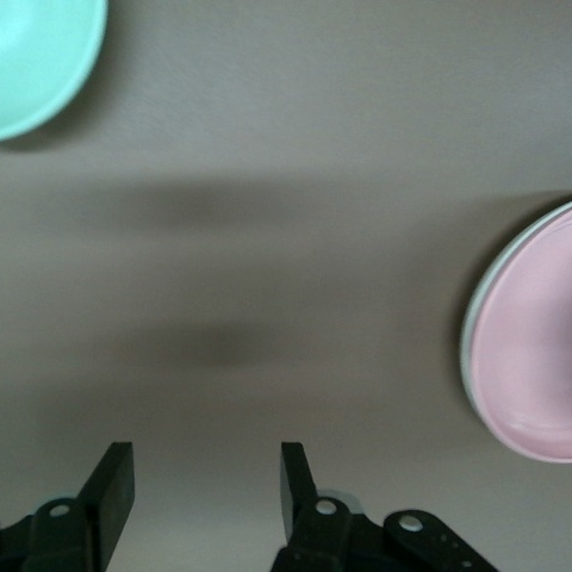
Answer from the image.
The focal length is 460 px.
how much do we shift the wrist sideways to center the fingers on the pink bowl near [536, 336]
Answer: right by 22.4 cm
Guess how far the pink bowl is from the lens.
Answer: 32.4 cm
